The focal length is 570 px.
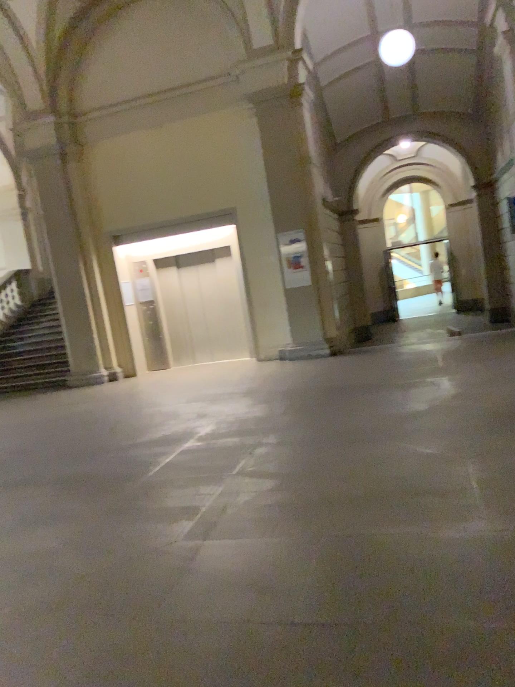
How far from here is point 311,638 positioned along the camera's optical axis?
82.2 inches

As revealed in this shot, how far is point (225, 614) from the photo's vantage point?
2322 mm

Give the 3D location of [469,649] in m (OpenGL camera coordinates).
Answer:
(0.71, -1.03, -1.91)

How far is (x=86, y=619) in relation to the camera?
2447 mm

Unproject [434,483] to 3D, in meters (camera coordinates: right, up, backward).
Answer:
(1.03, -0.83, -3.33)

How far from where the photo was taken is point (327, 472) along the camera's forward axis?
3805 millimetres

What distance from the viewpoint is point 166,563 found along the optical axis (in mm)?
2846

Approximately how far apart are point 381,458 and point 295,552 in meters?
1.35

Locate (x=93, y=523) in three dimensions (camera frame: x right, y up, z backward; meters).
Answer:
(-1.02, -1.13, -3.53)

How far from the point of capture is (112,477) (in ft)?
14.4

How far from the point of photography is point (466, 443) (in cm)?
390

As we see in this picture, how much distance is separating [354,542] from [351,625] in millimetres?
644

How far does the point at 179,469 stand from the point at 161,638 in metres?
2.16

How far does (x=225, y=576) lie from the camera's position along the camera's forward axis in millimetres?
2619

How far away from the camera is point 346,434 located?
4.60 meters

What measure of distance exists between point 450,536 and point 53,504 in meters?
2.69
